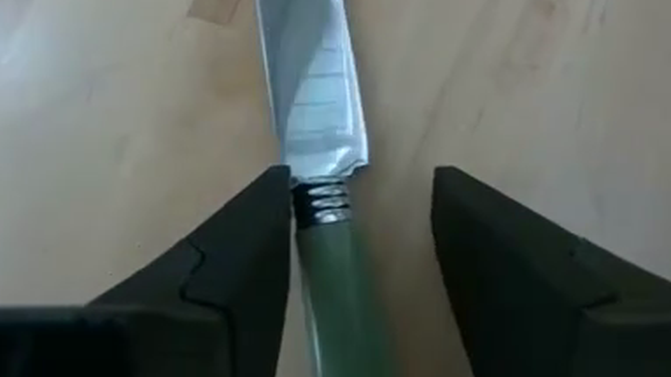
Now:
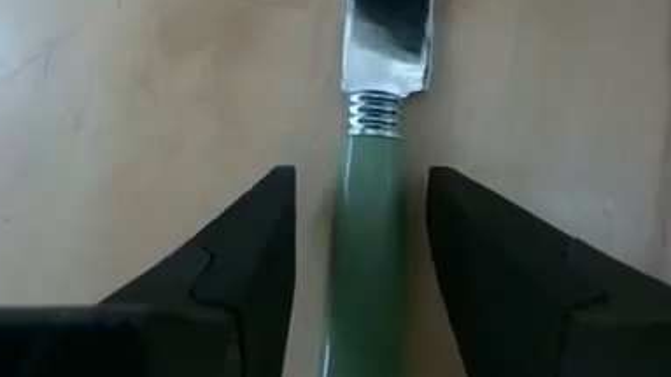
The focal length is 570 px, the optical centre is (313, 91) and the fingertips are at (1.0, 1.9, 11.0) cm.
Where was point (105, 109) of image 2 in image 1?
[148, 142]
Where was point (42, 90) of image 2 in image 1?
[88, 115]
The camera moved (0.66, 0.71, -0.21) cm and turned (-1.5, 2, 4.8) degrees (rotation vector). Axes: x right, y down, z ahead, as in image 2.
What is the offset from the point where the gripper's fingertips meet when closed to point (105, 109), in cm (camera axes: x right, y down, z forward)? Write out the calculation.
In image 1: (148, 142)
Lens distortion: small
Without the rotation = (148, 142) rotated by (1.5, -2, -4.8) degrees = (131, 142)
Disparity in y = 142 - 109 = 33 px
Pixels from centre = 142 - 91 = 51 px
Depth = (focal length · move down - pixels from centre · move ahead) / disparity = (570 · 0.71 - 51 · (-0.21)) / 33 = (404.7 - (-10.71)) / 33 = 415.41 / 33 = 12.6 cm
Right of the camera = (x - centre x) · depth / focal length = (105 - 313) · 12.6 / 570 = -4.6 cm
Down from the camera = (y - centre y) · depth / focal length = (109 - 91) · 12.6 / 570 = 0.4 cm
From the fingertips = (right, down, depth) - fingertips = (-4.6, 0.4, 12.6) - (1.0, 1.9, 11.0) = (-5.6, -1.5, 1.6) cm
Between the fingers? no
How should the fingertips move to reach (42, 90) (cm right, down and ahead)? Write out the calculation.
In image 1: (88, 115)
Lens distortion: small
Without the rotation = (88, 115) rotated by (1.5, -2, -4.8) degrees = (67, 120)
Disparity in y = 120 - 90 = 30 px
Pixels from centre = 120 - 91 = 29 px
Depth = (focal length · move down - pixels from centre · move ahead) / disparity = (570 · 0.71 - 29 · (-0.21)) / 30 = (404.7 - (-6.09)) / 30 = 410.79 / 30 = 13.7 cm
Right of the camera = (x - centre x) · depth / focal length = (42 - 313) · 13.7 / 570 = -6.5 cm
Down from the camera = (y - centre y) · depth / focal length = (90 - 91) · 13.7 / 570 = 0.0 cm
From the fingertips = (right, down, depth) - fingertips = (-6.5, 0.0, 13.7) - (1.0, 1.9, 11.0) = (-7.5, -1.9, 2.7) cm
Between the fingers? no
